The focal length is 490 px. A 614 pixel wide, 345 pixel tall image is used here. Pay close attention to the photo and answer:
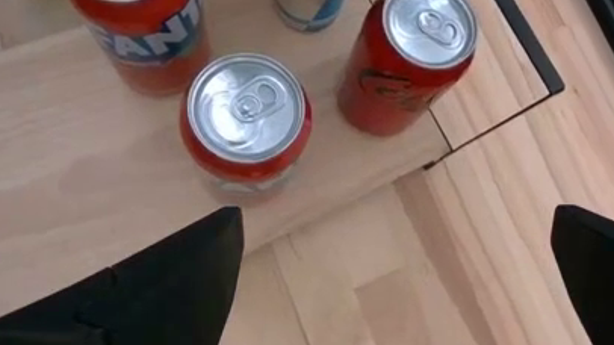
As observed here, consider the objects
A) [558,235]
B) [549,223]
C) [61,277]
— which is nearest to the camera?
[558,235]

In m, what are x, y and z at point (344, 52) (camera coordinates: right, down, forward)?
(0.030, -0.095, 0.380)

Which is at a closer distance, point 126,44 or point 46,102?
point 126,44

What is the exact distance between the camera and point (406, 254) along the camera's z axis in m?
0.40

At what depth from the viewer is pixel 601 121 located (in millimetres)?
447

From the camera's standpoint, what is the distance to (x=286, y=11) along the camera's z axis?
14.25 inches

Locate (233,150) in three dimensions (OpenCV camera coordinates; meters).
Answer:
(-0.033, -0.011, 0.233)

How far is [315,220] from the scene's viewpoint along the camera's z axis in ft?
1.30

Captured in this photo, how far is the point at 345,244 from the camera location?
39.5 centimetres

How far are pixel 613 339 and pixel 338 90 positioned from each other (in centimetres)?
30.3

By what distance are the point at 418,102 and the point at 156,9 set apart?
6.05 inches

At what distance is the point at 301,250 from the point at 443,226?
121 millimetres

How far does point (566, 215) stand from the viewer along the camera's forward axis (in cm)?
9.8

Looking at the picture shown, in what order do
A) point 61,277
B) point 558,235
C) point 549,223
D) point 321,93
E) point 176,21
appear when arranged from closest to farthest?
point 558,235
point 176,21
point 61,277
point 321,93
point 549,223

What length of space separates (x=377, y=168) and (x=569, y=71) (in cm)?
24.5

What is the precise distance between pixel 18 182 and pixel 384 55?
0.817 feet

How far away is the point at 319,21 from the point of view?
36.5 centimetres

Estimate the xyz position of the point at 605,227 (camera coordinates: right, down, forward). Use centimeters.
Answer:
(5.5, 1.0, 8.6)

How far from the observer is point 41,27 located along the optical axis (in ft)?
1.31

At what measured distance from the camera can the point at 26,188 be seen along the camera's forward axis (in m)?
0.34

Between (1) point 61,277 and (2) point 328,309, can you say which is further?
(2) point 328,309

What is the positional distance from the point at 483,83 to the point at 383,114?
0.562 feet

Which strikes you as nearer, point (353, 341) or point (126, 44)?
point (126, 44)
